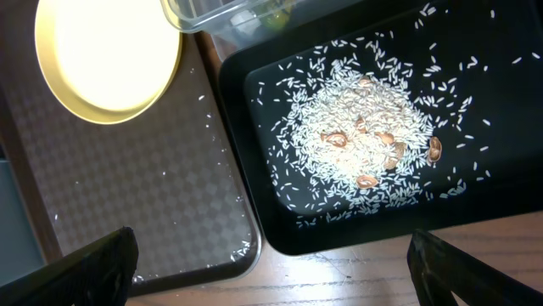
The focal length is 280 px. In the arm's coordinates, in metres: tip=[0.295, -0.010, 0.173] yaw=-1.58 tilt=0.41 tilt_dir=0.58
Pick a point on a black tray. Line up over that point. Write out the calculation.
Black tray: at (501, 38)
Going straight down, the gripper lands at: (313, 172)
Error right in the picture: about 0.148 m
Error up in the picture: about 0.115 m
Picture right, in the arm's axes = (cos(yaw), sin(yaw)) = (cos(-1.58), sin(-1.58)) = (-0.009, -1.000)
Picture up, in the arm's axes = (-sin(yaw), cos(yaw)) = (1.000, -0.009)
Move = error right * picture right + error up * picture up = 0.148 * (-0.009, -1.000) + 0.115 * (1.000, -0.009) = (0.114, -0.149) m
New position = tip + move = (0.295, -0.010) + (0.114, -0.149) = (0.409, -0.159) m
Distance to move = sqrt(0.114^2 + (-0.149)^2) = 0.188 m
Lined up to begin with (within 0.02 m)? 0.188 >= 0.02, so no
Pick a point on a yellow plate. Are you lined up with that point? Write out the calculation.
Yellow plate: at (108, 42)
Going straight down, the gripper lands at: (313, 172)
Error right in the picture: about -0.231 m
Error up in the picture: about 0.140 m
Picture right, in the arm's axes = (cos(yaw), sin(yaw)) = (cos(-1.58), sin(-1.58)) = (-0.009, -1.000)
Picture up, in the arm's axes = (-sin(yaw), cos(yaw)) = (1.000, -0.009)
Move = error right * picture right + error up * picture up = -0.231 * (-0.009, -1.000) + 0.140 * (1.000, -0.009) = (0.142, 0.230) m
New position = tip + move = (0.295, -0.010) + (0.142, 0.230) = (0.437, 0.220) m
Distance to move = sqrt(0.142^2 + 0.230^2) = 0.270 m
Lined up (within 0.02 m)? 0.270 >= 0.02, so no
